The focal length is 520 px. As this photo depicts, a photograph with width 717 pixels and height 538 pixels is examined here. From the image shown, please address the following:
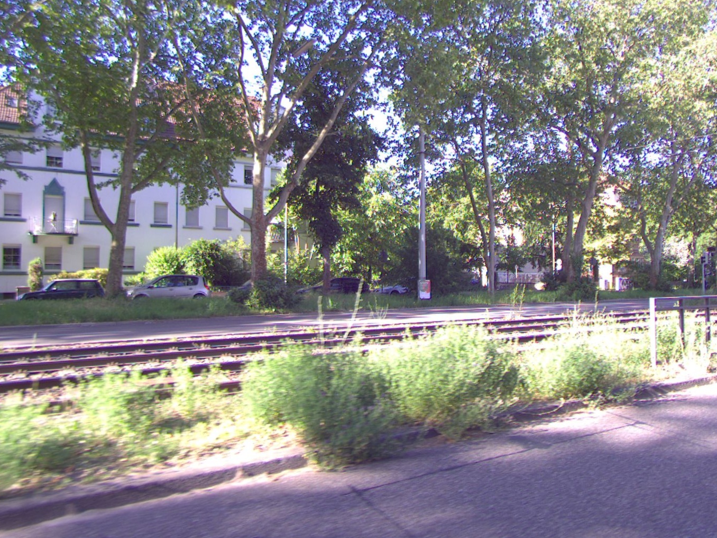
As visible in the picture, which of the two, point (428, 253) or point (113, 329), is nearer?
point (113, 329)

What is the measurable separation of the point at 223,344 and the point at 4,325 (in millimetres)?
9077

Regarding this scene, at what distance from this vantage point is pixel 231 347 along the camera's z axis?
988 cm

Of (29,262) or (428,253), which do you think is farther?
(29,262)

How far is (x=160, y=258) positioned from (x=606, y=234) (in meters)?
51.0

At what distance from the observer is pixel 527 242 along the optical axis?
2938 inches

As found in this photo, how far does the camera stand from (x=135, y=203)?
37520 millimetres

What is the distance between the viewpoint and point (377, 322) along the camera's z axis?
14415 mm

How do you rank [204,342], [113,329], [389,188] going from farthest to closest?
[389,188]
[113,329]
[204,342]

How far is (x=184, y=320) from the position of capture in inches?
608

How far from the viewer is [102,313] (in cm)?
1717

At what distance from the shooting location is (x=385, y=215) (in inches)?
1681

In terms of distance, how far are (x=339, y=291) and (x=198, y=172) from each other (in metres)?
10.2

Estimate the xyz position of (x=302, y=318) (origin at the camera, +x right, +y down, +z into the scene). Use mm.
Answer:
(-1674, 1415, 15527)

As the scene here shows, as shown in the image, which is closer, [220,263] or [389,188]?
[220,263]

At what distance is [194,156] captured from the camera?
89.3ft

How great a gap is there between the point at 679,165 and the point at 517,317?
38.4 meters

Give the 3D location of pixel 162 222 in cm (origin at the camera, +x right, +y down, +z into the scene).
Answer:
(-1446, -327, 3843)

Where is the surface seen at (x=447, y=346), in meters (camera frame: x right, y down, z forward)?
(0.90, 0.76, 5.32)

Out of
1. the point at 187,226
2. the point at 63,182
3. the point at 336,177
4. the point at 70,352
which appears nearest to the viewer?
the point at 70,352

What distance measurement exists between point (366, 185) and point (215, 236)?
41.6ft

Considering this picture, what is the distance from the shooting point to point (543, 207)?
36148 mm

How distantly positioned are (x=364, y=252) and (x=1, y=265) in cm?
2512
